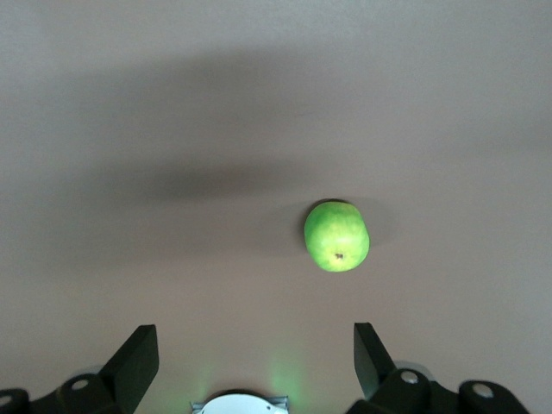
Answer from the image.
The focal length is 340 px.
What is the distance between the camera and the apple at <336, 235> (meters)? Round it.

0.38

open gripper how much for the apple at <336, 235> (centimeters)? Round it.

7

